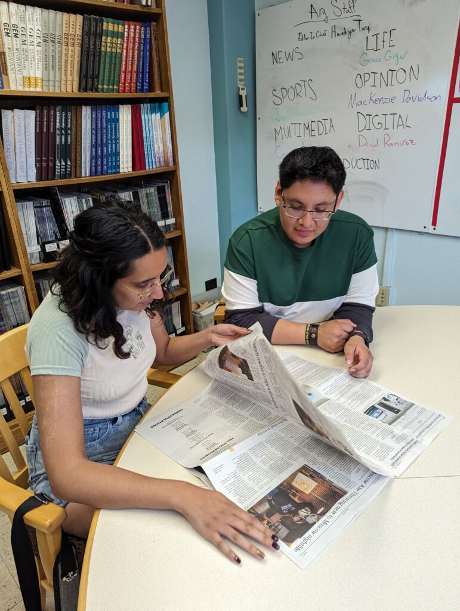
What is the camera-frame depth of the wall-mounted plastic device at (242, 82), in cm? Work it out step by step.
Edges: (239, 57), (243, 113)
Actual size across the line of sight ≈ 35.0 cm
Size in the image = √((243 - 239)² + (113 - 57)²) = 56 px
Focal length ≈ 420 px
Depth = focal length · actual size / size in the image = 420 · 35.0 / 56 = 262.5 cm
